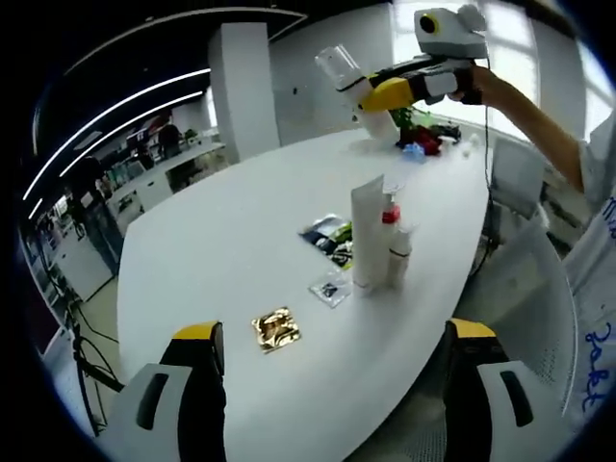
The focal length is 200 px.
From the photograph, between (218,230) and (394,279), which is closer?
(394,279)

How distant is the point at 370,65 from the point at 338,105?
2.462ft

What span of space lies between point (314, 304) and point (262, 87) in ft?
9.54

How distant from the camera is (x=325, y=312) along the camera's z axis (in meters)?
0.30

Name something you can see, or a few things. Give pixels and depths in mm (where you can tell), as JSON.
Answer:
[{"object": "gold sachet", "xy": [275, 328], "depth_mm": 278}, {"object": "white tube", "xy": [365, 236], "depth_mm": 233}, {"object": "clear-capped bottle", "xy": [340, 67]}, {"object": "small white bottle", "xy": [400, 260], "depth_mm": 271}, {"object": "red collar", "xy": [390, 216], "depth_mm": 261}, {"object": "white table", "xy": [221, 250], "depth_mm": 431}]

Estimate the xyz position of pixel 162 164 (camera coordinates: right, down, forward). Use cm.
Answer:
(-234.6, -103.1, 201.9)

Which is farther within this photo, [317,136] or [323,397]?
[317,136]

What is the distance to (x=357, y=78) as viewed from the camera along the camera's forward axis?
137 mm

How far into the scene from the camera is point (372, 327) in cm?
26.9

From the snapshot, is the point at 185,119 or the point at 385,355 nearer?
the point at 385,355

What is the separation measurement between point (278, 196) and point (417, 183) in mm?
463

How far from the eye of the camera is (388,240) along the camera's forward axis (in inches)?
10.71

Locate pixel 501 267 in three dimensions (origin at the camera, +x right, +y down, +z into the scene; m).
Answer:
(0.299, 0.051, 0.253)

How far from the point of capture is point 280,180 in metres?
0.73

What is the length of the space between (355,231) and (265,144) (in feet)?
9.54

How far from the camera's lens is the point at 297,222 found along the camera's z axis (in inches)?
19.36

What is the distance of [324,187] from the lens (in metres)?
0.64

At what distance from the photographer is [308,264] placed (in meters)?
0.38
